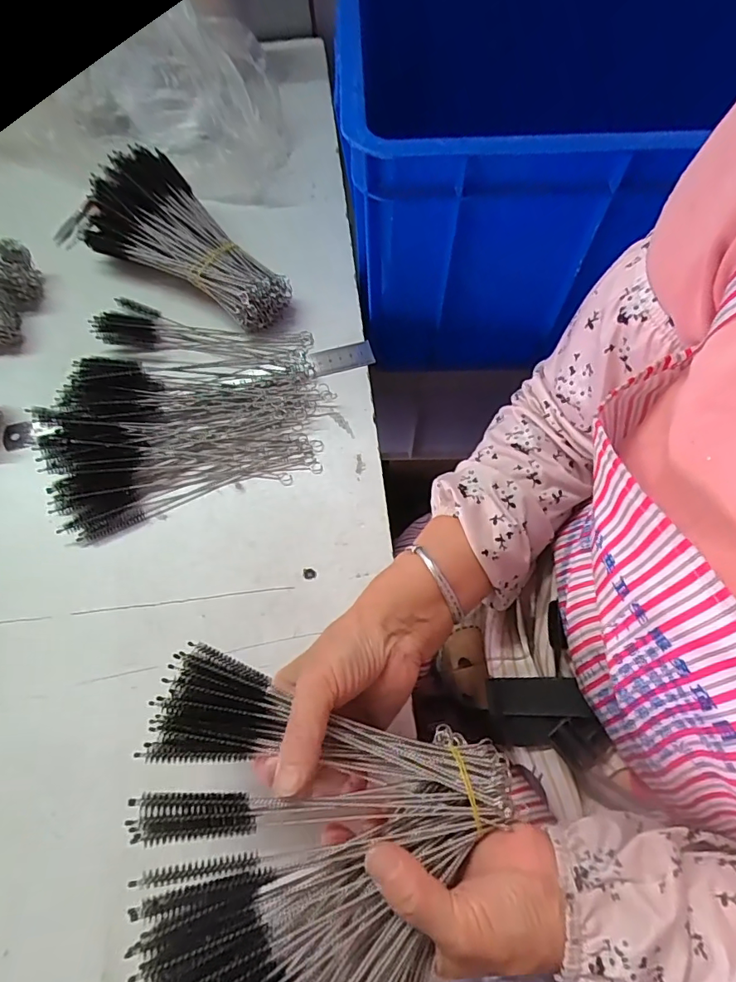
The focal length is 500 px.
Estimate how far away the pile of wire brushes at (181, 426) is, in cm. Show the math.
Opposite edges: (47, 488), (331, 393)
True size ~ 25.2 cm
Apparent size = sqrt((331 - 47)**2 + (488 - 393)**2) = 299 px
Depth = focal length * true size / apparent size = 500 * 25.2 / 299 = 42.1 cm
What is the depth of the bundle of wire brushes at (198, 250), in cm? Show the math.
Opposite edges: (91, 185), (292, 290)
True size ~ 21.2 cm
Apparent size = sqrt((292 - 91)**2 + (290 - 185)**2) = 227 px
Depth = focal length * true size / apparent size = 500 * 21.2 / 227 = 46.7 cm
